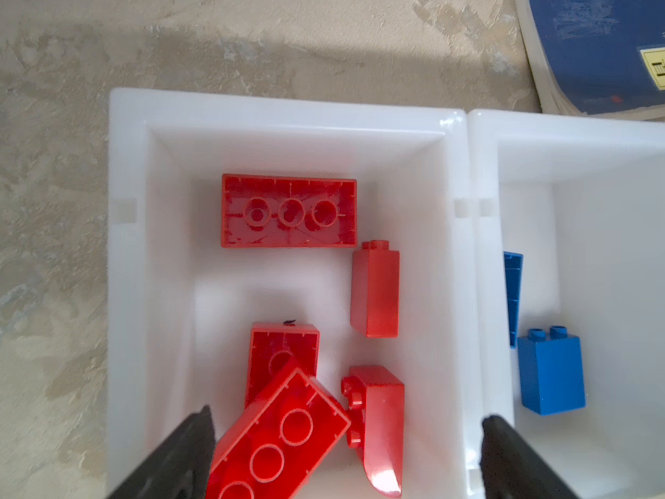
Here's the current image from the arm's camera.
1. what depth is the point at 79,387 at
176 millimeters
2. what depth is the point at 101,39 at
184 millimeters
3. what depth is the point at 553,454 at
196 millimeters
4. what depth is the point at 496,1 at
228 millimeters
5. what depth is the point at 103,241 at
180 millimeters
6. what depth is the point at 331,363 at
198 millimeters
